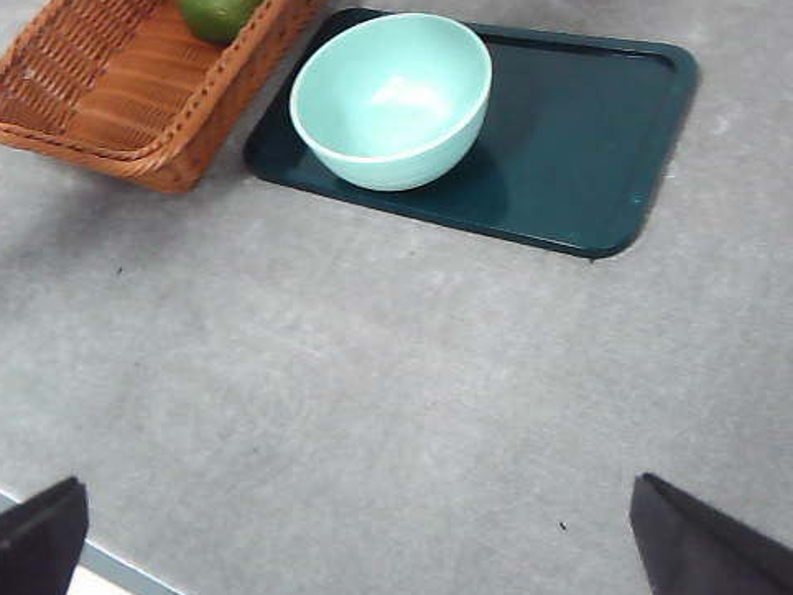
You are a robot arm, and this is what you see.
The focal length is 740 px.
farther one between the wicker basket and the desk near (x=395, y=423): the wicker basket
the bowl grip opening: 11.9 cm
